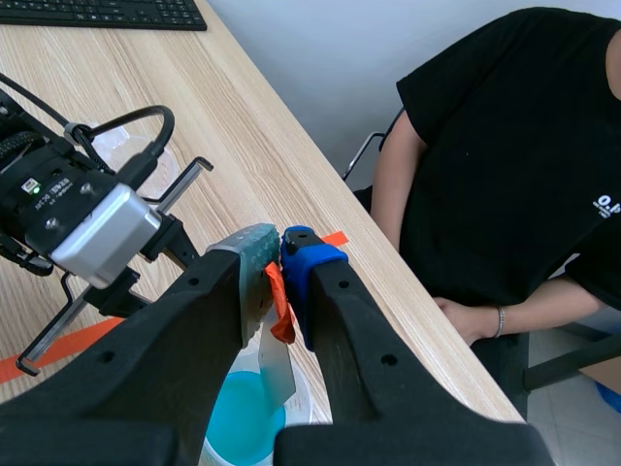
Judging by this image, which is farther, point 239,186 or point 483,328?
point 483,328

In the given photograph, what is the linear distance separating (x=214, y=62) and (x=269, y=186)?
0.940 feet

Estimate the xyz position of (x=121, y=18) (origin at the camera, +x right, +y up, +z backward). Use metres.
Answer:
(-0.326, 0.355, -0.627)

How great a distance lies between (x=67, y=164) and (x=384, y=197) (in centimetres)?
58.3

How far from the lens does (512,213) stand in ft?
2.06

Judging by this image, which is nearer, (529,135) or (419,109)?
(529,135)

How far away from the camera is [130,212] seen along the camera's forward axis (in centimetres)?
16.5

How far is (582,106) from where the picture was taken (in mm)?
539

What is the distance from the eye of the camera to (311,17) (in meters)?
0.80

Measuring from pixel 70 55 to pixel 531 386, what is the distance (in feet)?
4.97

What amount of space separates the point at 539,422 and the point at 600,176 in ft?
3.83

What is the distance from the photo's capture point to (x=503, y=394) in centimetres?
48.2

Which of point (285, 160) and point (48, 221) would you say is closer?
point (48, 221)

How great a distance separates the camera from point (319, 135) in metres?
1.03

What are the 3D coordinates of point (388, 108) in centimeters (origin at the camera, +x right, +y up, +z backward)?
(17.9, 30.5, -94.1)

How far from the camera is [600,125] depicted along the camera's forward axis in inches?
21.01

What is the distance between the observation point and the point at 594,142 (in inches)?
21.34

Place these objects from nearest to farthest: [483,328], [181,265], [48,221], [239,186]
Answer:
[48,221], [181,265], [239,186], [483,328]

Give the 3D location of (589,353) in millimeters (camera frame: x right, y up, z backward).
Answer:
(784, -352, -1076)

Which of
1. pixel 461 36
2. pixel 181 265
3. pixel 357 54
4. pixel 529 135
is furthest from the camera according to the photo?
pixel 357 54

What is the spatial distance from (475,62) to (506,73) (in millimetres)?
56

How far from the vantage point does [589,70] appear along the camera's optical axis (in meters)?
0.53

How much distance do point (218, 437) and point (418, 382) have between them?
1.097 ft
